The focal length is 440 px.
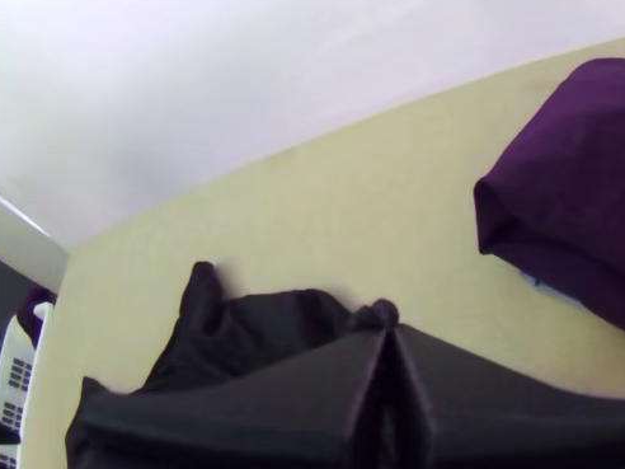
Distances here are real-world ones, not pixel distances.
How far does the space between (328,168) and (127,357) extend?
1.154 feet

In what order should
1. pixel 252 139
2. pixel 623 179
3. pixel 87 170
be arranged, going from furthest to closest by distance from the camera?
pixel 87 170 → pixel 252 139 → pixel 623 179

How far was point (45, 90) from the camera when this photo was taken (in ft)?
2.123

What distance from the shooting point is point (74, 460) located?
1.595 feet

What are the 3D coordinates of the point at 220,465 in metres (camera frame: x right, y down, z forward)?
(-0.010, 0.023, 0.039)

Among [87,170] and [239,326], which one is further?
[87,170]

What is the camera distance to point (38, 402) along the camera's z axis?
0.649 m

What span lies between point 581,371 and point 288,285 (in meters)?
0.265

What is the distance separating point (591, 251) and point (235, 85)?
0.525 meters

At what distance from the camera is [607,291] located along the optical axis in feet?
0.685

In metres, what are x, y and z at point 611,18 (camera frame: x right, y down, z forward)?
(0.351, -0.267, 0.389)

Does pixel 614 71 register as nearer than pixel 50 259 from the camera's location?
Yes

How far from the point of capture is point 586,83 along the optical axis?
24.9 centimetres

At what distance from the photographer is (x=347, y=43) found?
51.5cm

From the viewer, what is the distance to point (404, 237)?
1.173ft

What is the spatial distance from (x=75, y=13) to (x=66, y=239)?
77.9 cm

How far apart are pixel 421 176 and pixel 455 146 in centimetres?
4.2

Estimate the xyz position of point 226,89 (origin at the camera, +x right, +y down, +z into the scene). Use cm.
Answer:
(-13.1, -20.8, 60.8)

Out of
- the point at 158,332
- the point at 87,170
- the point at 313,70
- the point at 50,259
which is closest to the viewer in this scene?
the point at 158,332

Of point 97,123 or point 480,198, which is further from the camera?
point 97,123

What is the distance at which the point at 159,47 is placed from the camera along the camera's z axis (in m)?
0.557

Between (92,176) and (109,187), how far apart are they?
0.048 m

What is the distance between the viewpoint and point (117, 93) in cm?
63.9
